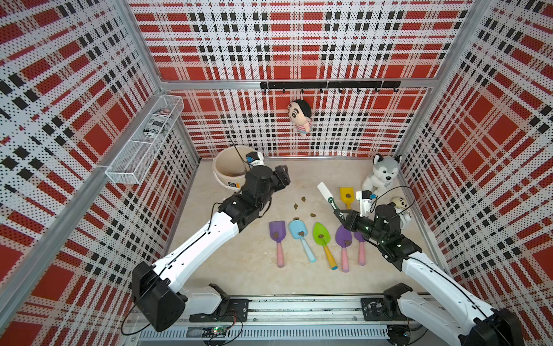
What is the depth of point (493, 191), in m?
0.687
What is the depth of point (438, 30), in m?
0.780
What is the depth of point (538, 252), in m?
0.573
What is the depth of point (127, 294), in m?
0.738
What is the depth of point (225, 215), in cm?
51.1
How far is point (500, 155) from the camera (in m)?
0.667
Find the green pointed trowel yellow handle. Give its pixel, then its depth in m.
(321, 233), 0.940 m
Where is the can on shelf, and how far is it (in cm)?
(151, 130), 76.3 cm
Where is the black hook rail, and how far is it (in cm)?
(376, 84), 90.3 cm
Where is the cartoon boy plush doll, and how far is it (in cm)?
(299, 111), 92.0 cm
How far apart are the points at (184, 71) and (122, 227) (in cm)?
65.1
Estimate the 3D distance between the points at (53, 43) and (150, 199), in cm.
54.9
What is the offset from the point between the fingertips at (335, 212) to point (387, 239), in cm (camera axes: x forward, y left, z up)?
-17.7, -11.1, -5.0
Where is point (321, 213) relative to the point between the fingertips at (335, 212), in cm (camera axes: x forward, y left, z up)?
21.5, 2.1, -3.9
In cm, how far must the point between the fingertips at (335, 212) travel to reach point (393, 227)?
22.7
